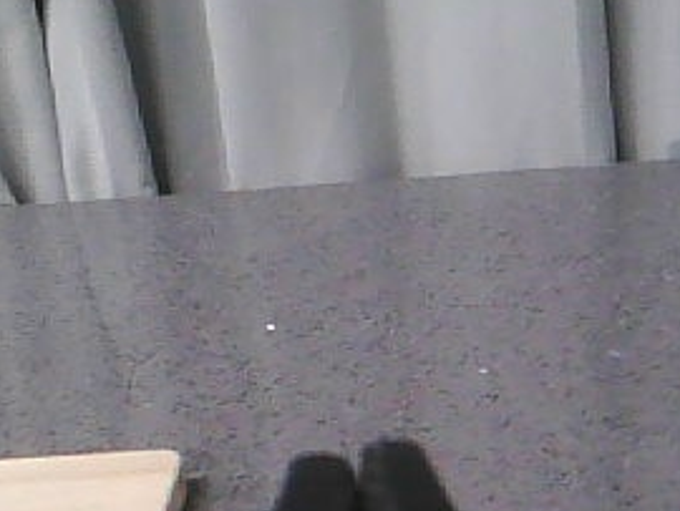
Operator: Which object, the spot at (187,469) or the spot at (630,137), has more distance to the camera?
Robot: The farther one is the spot at (630,137).
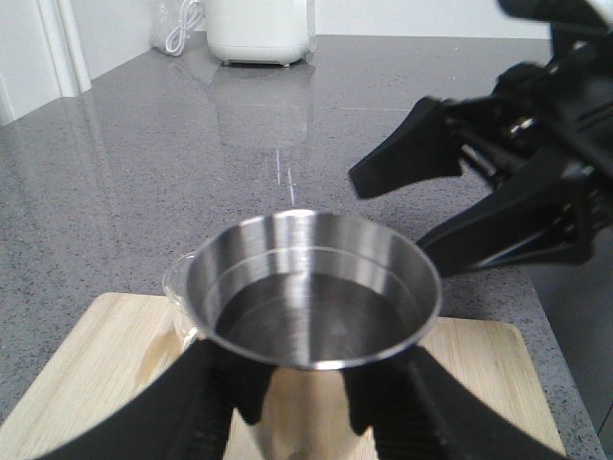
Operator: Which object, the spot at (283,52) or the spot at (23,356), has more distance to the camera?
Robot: The farther one is the spot at (283,52).
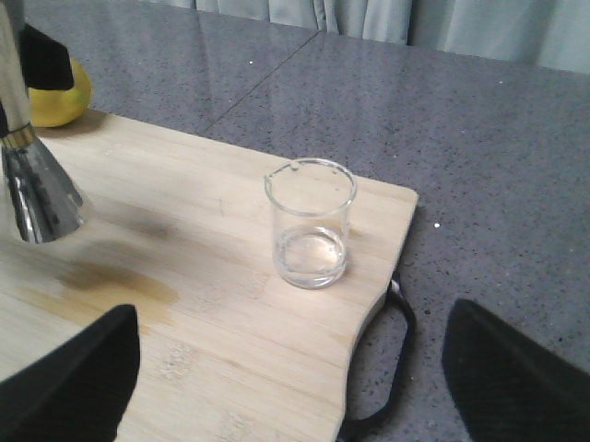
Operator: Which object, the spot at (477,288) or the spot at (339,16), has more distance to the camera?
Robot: The farther one is the spot at (339,16).
